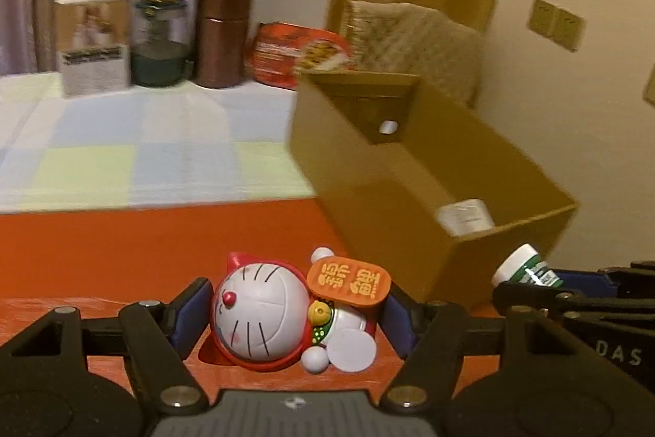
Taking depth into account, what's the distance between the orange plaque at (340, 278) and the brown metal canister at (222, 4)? 634 mm
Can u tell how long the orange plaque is 29 mm
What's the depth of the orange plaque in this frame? 133 mm
